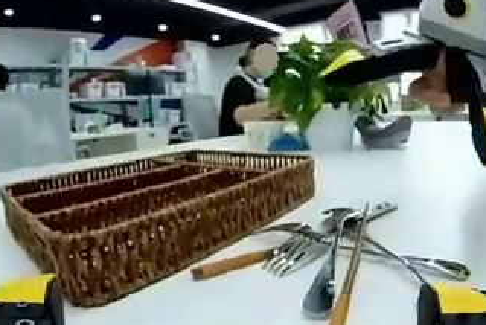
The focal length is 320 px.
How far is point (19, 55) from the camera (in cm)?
366.0
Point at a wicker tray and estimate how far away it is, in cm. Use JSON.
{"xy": [113, 229], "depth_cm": 19.0}
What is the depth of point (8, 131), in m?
0.826
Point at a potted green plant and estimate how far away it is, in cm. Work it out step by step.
Pixel: (323, 110)
Endpoints: (288, 46), (352, 119)
Size in pixels = sqrt((352 - 288)^2 + (119 - 46)^2) = 97 px
Physical size ≈ 25.6 cm
Distance from the camera = focal length * physical size / size in pixels = 320 * 25.6 / 97 = 84.5 cm
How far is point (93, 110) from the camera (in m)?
4.172
